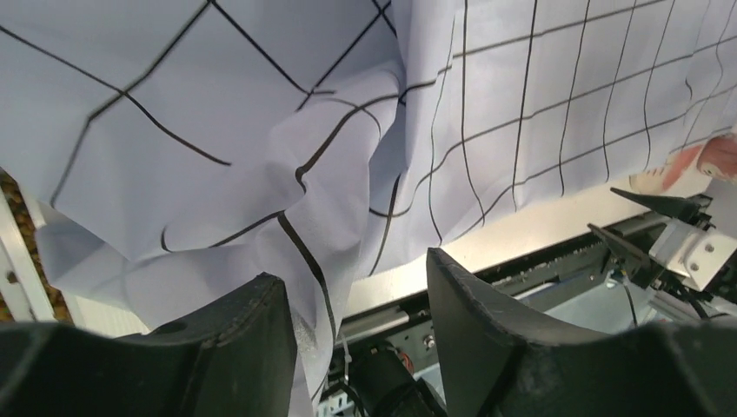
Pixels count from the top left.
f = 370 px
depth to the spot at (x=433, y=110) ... 244 millimeters
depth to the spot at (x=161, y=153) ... 237 millimeters
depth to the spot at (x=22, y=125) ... 196 millimeters
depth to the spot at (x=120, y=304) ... 251 millimeters
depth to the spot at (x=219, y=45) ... 227 millimeters
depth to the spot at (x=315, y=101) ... 273 millimeters
